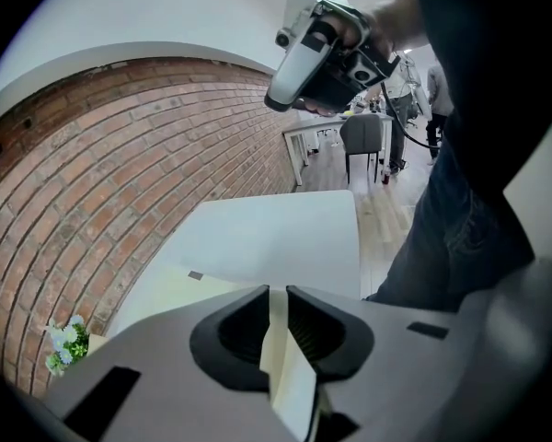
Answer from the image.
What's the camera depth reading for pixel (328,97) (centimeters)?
The camera is separated from pixel (328,97) by 11.6 cm.
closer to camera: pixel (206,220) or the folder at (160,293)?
Checking pixel (206,220) against the folder at (160,293), the one with less depth is the folder at (160,293).
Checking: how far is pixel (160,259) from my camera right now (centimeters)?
The distance between the lens and pixel (160,259) is 38.4 cm.
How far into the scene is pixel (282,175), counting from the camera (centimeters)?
The z-distance from the camera to pixel (282,175) is 149.7 cm.
